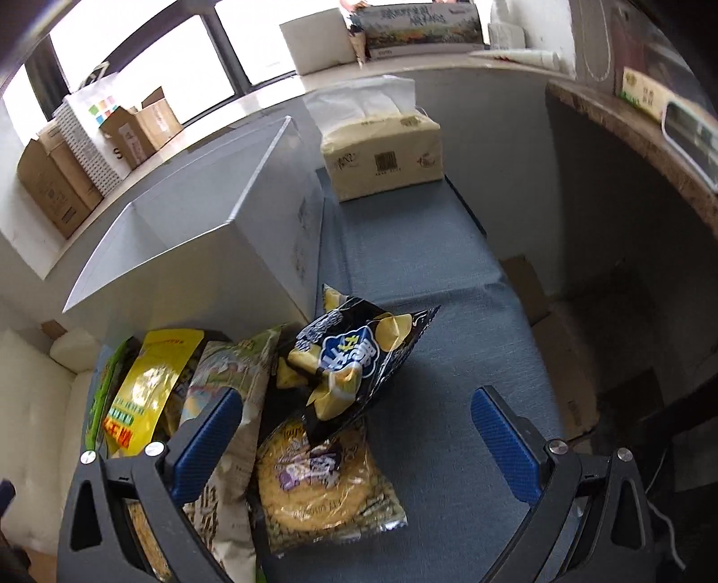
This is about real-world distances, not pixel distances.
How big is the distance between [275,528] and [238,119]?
478 mm

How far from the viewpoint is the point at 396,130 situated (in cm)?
24.8

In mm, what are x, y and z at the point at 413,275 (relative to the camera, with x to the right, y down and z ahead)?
(51, -30, 231)

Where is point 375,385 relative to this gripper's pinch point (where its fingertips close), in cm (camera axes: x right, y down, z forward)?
(1.1, 0.5, 1.9)

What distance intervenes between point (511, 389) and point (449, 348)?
5.5cm

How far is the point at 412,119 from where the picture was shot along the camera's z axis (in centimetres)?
25.1

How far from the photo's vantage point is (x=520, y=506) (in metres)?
0.116

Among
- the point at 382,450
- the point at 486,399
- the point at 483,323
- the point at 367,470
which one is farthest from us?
the point at 483,323

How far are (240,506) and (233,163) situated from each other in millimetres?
343

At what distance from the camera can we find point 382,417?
0.570 ft

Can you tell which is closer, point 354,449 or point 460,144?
point 354,449

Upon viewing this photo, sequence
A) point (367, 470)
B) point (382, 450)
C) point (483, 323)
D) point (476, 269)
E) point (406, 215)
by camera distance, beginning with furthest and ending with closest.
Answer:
point (406, 215) → point (476, 269) → point (483, 323) → point (382, 450) → point (367, 470)

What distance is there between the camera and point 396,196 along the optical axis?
0.986ft

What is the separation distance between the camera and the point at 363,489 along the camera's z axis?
12.9 cm

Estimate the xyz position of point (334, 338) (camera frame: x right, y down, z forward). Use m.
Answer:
(-0.012, 0.017, 0.162)

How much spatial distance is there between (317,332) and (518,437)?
0.123m

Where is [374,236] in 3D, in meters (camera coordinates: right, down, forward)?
(0.021, -0.075, 0.270)

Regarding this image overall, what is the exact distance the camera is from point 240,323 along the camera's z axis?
20.5 centimetres

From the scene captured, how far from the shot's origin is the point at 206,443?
0.245 feet

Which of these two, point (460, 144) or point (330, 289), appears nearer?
point (330, 289)

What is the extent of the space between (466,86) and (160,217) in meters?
0.505

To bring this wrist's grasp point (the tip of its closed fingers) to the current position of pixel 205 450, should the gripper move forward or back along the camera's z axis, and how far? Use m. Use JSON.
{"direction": "back", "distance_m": 0.056}

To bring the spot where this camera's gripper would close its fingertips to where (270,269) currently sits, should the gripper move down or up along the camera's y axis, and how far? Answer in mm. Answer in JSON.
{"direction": "up", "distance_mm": 62}

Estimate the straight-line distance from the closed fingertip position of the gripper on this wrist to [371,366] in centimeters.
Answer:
2.7

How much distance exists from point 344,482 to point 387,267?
178 mm

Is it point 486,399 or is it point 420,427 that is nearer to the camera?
point 486,399

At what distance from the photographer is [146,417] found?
0.139 meters
